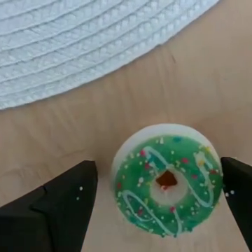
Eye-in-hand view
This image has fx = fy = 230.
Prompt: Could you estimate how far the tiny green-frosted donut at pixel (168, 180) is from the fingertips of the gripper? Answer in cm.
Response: Around 1.7 cm to the tiny green-frosted donut at pixel (168, 180).

